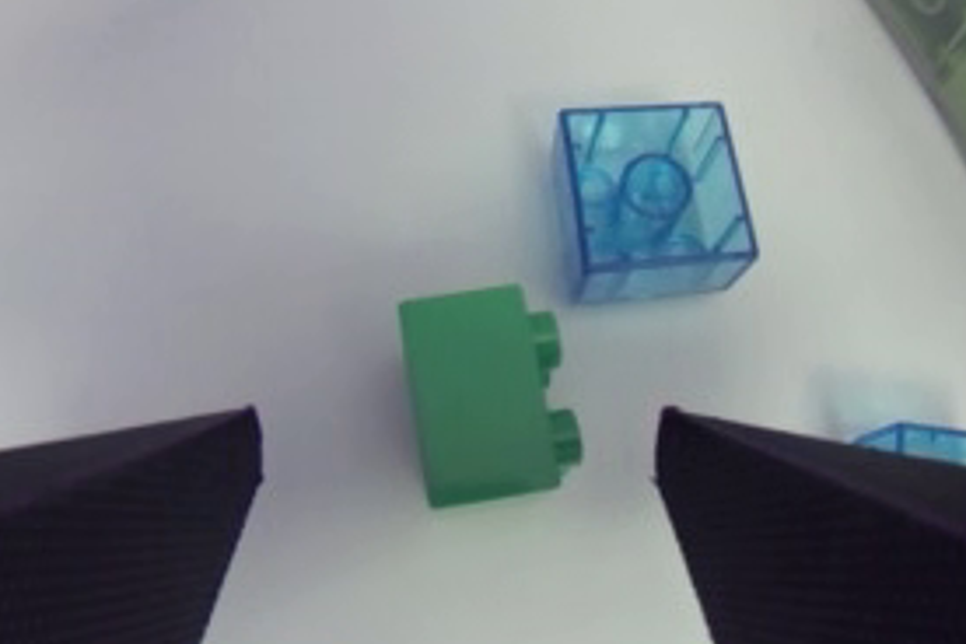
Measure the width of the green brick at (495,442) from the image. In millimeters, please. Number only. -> 19
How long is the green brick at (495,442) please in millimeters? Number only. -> 31
